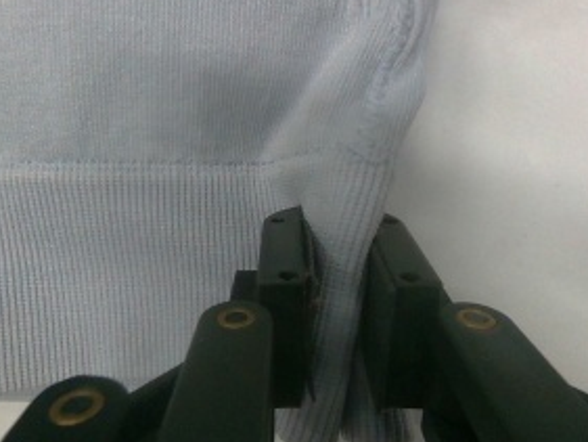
> Let me know the depth of the sweater at (101, 130). I need it in mm. Return JSON.
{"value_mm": 130}
> Tell me the distance from the viewpoint to pixel (109, 3). I need it in mm. Return JSON.
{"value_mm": 142}
> Give me the depth of pixel (181, 153). I need it in mm. Return JSON.
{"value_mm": 129}
> Who is nearer to the camera, pixel (469, 82) or pixel (193, 277)? Return JSON.
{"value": "pixel (193, 277)"}
